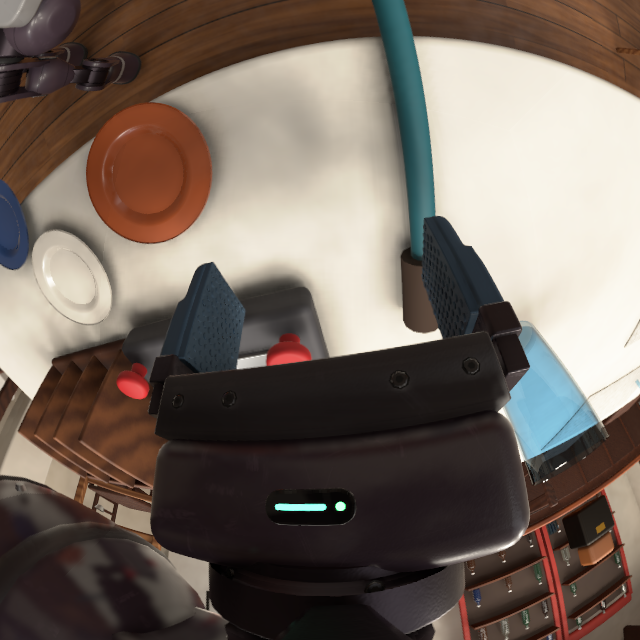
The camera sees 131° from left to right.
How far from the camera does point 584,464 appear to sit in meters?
1.334

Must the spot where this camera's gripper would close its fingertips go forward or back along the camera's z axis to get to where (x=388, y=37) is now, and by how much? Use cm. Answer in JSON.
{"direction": "back", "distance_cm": 3.6}

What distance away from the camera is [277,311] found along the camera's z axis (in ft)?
0.633

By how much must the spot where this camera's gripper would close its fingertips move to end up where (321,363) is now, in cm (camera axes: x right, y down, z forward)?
(-0.1, 3.5, -6.0)

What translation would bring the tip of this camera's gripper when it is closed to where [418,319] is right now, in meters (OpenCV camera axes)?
(0.074, 0.024, 0.076)

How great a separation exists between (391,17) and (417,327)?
0.700ft

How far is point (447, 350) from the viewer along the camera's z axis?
0.206 ft

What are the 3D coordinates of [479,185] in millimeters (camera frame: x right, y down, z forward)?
(117, -99, 166)

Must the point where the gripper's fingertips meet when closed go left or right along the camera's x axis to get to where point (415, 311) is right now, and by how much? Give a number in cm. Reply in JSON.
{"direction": "right", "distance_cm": 7.0}

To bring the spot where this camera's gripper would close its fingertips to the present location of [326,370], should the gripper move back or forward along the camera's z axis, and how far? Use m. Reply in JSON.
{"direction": "back", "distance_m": 0.061}

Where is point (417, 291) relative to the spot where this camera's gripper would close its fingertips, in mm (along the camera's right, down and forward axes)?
(68, 4, 60)

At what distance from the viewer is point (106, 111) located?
1.858ft

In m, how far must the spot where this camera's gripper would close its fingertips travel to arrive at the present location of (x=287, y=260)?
0.080

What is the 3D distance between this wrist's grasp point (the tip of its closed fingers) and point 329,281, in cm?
8.8

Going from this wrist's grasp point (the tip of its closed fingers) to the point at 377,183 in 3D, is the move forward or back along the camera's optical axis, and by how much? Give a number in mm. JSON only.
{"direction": "forward", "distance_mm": 39}

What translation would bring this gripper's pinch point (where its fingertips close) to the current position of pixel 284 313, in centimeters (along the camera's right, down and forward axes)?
(-2.6, 2.0, 6.3)

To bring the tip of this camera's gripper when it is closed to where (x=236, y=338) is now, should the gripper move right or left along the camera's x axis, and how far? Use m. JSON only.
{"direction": "left", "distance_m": 0.042}

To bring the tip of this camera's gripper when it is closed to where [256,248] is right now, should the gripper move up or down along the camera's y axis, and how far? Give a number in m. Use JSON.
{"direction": "up", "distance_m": 0.027}
